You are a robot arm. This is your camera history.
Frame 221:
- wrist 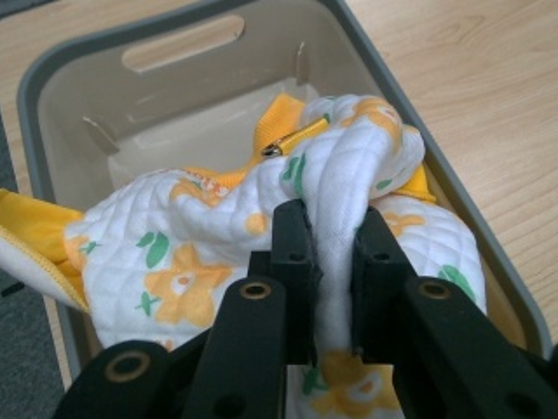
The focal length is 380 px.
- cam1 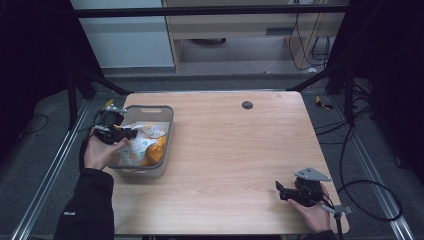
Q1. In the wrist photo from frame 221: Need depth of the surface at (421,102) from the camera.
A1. ~30.4cm.

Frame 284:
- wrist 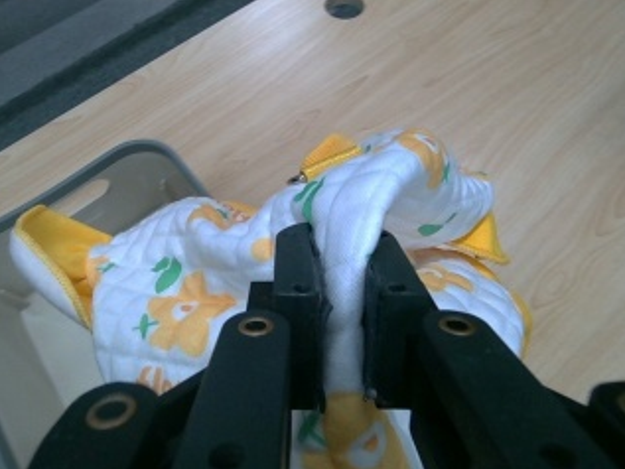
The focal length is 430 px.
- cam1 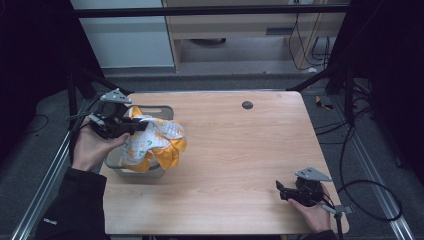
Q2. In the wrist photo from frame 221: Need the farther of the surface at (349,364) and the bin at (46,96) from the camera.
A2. The bin at (46,96).

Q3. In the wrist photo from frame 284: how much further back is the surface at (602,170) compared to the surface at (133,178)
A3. ~6.9cm.

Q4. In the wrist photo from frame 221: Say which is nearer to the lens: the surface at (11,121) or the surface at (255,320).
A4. The surface at (255,320).

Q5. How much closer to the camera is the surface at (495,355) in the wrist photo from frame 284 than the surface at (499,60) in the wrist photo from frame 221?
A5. 25.1cm.

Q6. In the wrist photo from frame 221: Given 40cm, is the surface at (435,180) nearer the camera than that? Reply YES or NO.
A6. YES.

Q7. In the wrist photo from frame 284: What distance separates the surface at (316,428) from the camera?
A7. ~8.5cm.

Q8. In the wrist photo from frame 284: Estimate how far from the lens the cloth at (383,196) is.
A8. ~10.0cm.

